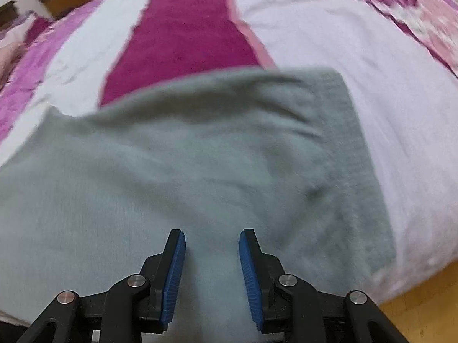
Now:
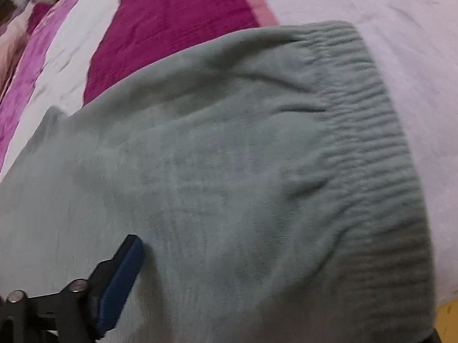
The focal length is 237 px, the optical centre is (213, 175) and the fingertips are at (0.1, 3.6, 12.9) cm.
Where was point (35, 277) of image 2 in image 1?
[28, 268]
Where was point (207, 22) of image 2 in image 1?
[219, 59]
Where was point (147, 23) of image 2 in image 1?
[163, 53]
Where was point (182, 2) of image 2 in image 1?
[196, 40]
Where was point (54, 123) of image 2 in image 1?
[64, 124]
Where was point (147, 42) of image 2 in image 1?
[164, 68]
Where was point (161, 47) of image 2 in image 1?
[177, 74]
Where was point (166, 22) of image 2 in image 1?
[182, 55]
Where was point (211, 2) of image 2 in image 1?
[221, 44]
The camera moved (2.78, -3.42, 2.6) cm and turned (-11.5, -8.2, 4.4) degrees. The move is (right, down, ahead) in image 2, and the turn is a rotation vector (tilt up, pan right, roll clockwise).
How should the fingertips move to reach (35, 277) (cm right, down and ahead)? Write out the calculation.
In image 1: (28, 268)
Lens distortion: large, but it mostly cancels out here
Without the rotation = (28, 268) rotated by (11.5, 8.2, -4.4) degrees = (90, 221)
Shift in y = 221 - 277 = -56 px
Pixels from centre = 221 - 175 = 46 px
Depth = (focal length * move down - pixels from centre * move ahead) / shift = (237 * (-3.42) - 46 * 2.6) / (-56) = (-810.54 - 119.6) / (-56) = -930.14 / (-56) = 16.6 cm
Right of the camera ~ -17.4 cm
Down from the camera ~ 9.9 cm
Offset = (right, down, depth) - fingertips = (-17.4, 9.9, 16.6) - (0.1, 3.6, 12.9) = (-17.5, 6.3, 3.7) cm
If I closed now, would that point be between the fingertips? no
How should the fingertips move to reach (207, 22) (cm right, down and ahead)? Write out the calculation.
In image 1: (219, 59)
Lens distortion: large, but it mostly cancels out here
Without the rotation = (219, 59) rotated by (11.5, 8.2, -4.4) degrees = (244, -11)
Shift in x = 244 - 207 = 37 px
Pixels from centre = 244 - 213 = 31 px
Depth = (focal length * move right - pixels from centre * move ahead) / shift = (237 * 2.78 - 31 * 2.6) / 37 = (658.86 - 80.6) / 37 = 578.26 / 37 = 15.6 cm
Right of the camera ~ -0.5 cm
Down from the camera ~ -11.9 cm
Offset = (right, down, depth) - fingertips = (-0.5, -11.9, 15.6) - (0.1, 3.6, 12.9) = (-0.6, -15.5, 2.7) cm
If I closed now, would that point be between the fingertips? no
